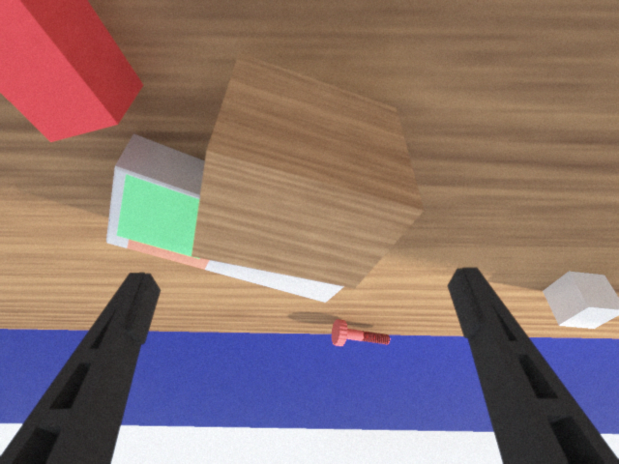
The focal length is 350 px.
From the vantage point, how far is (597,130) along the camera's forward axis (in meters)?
0.14

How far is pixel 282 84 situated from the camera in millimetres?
112

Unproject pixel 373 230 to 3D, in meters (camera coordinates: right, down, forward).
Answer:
(0.019, 0.000, 0.103)

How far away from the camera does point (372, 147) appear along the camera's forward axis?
0.11m

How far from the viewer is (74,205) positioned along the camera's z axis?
6.81 inches

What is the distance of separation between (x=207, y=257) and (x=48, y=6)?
0.261 feet

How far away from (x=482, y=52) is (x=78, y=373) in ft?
0.49

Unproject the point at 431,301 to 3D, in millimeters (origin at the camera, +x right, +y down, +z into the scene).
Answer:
(86, 49, 243)

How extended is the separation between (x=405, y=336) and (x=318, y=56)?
6.755ft

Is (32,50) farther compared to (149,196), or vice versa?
(149,196)

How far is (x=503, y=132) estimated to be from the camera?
137 millimetres

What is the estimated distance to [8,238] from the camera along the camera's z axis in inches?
7.65

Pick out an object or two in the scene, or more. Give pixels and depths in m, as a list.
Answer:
- block (303, 178): 0.087 m
- bolt (355, 334): 0.261 m

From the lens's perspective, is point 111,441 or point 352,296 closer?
point 111,441

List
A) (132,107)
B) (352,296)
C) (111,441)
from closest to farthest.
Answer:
1. (111,441)
2. (132,107)
3. (352,296)

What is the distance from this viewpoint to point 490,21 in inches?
4.21

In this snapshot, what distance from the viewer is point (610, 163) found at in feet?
0.49
